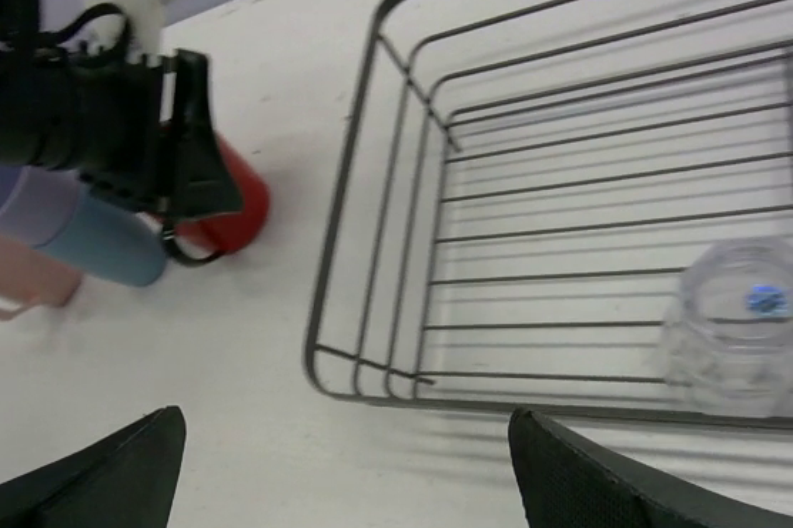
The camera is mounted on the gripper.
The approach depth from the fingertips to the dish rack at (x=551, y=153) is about 250 millimeters.
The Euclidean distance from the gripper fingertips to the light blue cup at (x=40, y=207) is 361 millimeters.
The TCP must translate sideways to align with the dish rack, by 135 millimeters to the right.
